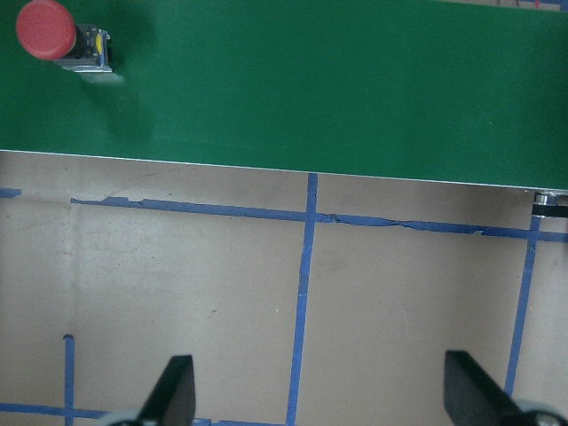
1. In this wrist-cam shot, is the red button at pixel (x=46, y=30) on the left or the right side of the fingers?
left
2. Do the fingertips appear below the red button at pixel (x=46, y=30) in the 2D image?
yes
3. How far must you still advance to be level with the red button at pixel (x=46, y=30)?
about 14.9 centimetres
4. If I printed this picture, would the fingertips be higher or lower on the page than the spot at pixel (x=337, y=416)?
higher
